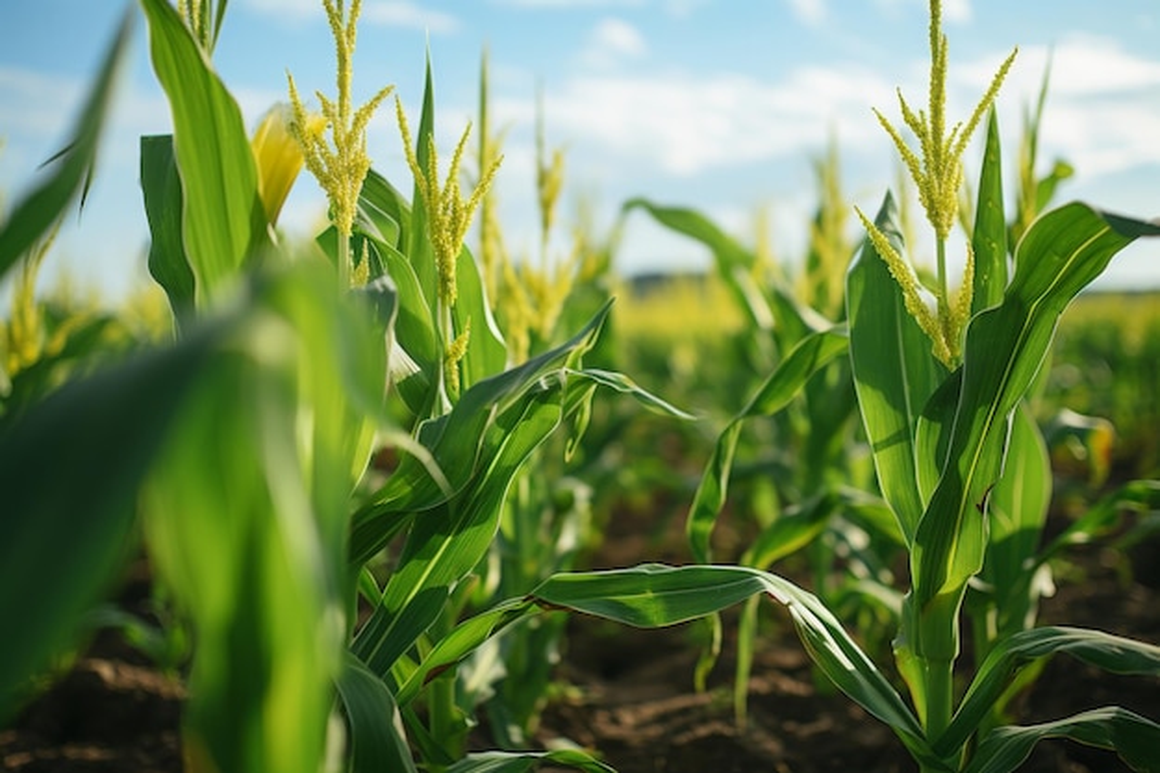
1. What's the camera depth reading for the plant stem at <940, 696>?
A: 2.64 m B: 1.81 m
B: 1.81 m
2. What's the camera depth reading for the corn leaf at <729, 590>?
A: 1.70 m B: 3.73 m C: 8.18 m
A: 1.70 m
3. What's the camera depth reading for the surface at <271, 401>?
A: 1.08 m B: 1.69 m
A: 1.08 m
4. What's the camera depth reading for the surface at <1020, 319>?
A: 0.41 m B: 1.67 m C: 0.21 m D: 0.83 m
B: 1.67 m
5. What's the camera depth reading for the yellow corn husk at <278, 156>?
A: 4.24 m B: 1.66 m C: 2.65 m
B: 1.66 m
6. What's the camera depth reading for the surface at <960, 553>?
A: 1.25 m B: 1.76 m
B: 1.76 m
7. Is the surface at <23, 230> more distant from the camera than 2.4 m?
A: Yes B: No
B: No
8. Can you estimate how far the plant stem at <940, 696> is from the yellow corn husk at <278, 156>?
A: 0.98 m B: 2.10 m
A: 0.98 m
